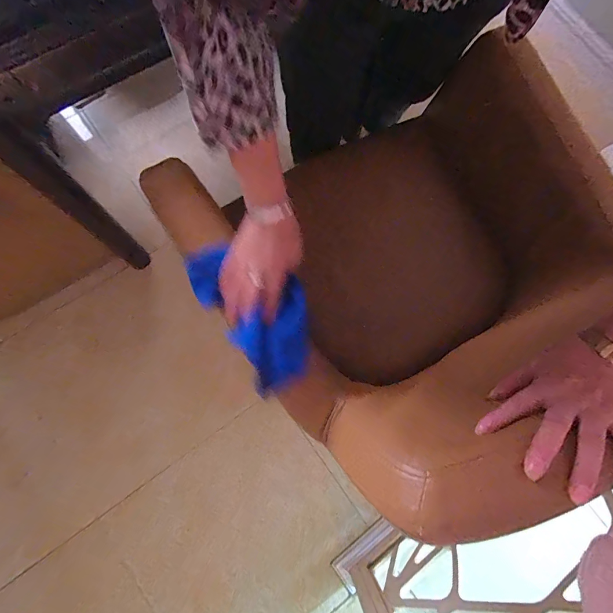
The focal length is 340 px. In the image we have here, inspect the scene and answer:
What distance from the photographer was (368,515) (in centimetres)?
98.9

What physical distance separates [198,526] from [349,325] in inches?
29.06

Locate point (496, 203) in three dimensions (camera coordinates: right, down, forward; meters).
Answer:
(0.407, -0.222, 0.727)

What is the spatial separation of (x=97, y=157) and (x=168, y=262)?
0.63 metres

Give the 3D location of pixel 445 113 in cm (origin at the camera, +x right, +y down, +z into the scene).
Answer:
(33.2, -45.9, 80.8)

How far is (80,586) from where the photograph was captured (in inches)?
37.72

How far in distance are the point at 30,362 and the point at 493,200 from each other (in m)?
1.36

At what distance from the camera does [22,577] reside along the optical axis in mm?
941

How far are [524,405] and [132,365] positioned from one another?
107.5 centimetres

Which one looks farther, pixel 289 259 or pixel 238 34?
pixel 289 259

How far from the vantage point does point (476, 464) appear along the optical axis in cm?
28.9

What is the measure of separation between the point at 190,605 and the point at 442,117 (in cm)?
145.3

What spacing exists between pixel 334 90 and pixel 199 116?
0.56m

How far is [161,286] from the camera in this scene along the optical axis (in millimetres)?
1154

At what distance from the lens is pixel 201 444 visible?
1.04 metres

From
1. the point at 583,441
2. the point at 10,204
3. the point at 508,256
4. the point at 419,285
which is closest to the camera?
the point at 583,441

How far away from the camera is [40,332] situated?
1062mm

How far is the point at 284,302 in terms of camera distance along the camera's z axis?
44.2cm

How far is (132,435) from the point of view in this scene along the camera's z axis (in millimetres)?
1029

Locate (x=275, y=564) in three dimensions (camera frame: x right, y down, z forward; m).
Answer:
(-0.087, 0.728, 0.956)

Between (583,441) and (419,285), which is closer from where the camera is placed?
(583,441)

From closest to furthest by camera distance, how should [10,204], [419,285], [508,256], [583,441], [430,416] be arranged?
[583,441] < [430,416] < [508,256] < [419,285] < [10,204]

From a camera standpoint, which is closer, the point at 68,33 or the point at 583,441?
the point at 583,441
